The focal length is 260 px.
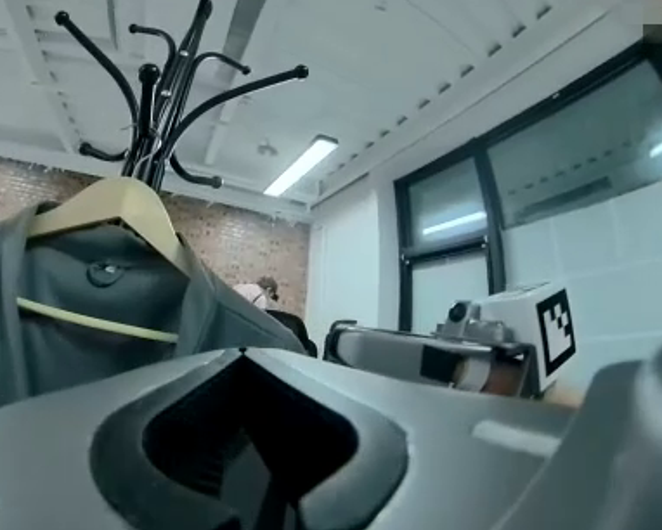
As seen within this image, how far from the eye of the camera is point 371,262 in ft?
8.803

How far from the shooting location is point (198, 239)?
2.869 metres

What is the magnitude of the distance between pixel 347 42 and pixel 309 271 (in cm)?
275.8

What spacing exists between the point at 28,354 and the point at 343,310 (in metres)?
2.877

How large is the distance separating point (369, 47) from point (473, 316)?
2.016 metres

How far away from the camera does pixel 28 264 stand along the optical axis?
0.127 m

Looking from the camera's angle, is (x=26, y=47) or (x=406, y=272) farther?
(x=406, y=272)

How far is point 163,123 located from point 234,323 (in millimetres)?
272

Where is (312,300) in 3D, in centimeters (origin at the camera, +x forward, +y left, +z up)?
(348.5, 22.7, -46.8)

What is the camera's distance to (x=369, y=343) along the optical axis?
17.2 centimetres

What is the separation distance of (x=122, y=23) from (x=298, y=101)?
150.4cm

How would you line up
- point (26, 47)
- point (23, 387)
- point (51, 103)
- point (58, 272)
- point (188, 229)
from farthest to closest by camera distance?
point (188, 229) > point (51, 103) > point (26, 47) > point (58, 272) > point (23, 387)

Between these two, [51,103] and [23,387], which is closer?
[23,387]

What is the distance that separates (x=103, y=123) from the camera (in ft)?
6.076

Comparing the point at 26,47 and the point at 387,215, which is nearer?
the point at 26,47

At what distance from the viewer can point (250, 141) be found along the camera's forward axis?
2.501 metres

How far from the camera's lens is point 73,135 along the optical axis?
6.052ft

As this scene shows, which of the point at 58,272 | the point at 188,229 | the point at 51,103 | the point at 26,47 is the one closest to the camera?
the point at 58,272

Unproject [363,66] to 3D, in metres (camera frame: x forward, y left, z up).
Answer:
(1.683, -0.330, 1.446)

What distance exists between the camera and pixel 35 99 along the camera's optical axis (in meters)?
1.192

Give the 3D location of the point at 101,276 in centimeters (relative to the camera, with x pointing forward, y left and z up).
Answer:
(17.8, 20.3, -1.8)

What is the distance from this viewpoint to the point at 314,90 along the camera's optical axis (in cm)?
189.4

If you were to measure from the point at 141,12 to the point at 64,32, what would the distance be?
3.175 feet
